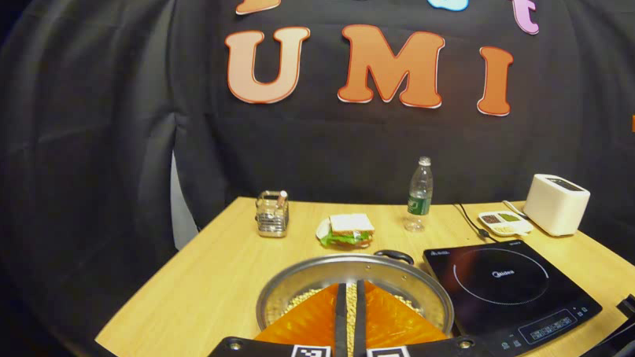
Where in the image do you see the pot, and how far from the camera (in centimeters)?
[319, 274], 39.8 centimeters

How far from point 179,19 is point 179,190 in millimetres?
796

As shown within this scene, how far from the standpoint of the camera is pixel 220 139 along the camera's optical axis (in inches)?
36.28

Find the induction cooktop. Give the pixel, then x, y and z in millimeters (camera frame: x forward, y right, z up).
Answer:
(516, 289), at (295, 335, -235)

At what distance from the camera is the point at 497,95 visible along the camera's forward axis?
0.668m

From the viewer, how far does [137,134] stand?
691 mm

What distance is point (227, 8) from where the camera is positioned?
27.82 inches

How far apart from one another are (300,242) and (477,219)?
547mm

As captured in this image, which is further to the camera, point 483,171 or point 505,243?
point 483,171

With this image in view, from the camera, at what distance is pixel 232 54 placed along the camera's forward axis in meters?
0.783

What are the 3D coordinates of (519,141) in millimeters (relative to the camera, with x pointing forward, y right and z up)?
(713, 757, 144)

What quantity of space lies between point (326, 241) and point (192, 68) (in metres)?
0.864

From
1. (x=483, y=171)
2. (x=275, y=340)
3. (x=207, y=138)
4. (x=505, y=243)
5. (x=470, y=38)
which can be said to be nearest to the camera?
(x=275, y=340)

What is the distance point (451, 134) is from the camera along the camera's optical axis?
759 mm

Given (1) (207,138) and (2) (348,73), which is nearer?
(2) (348,73)

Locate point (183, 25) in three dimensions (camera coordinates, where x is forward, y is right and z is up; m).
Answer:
(0.725, -0.570, 0.670)

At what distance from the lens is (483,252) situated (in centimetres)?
42.3

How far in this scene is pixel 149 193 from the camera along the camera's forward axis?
73.4 cm

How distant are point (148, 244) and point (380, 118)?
37.71 inches
